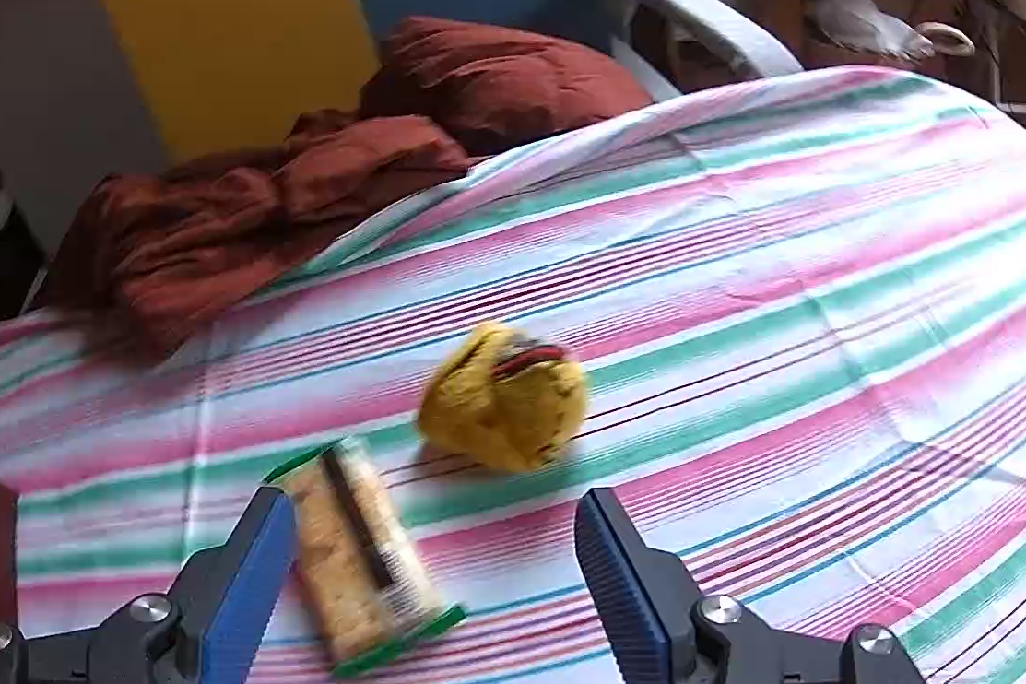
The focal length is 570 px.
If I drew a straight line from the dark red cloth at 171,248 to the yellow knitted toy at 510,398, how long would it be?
About 10.2 inches, straight-line.

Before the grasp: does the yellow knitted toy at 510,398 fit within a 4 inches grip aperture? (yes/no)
Yes.

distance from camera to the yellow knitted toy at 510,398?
9.1 inches, roughly.

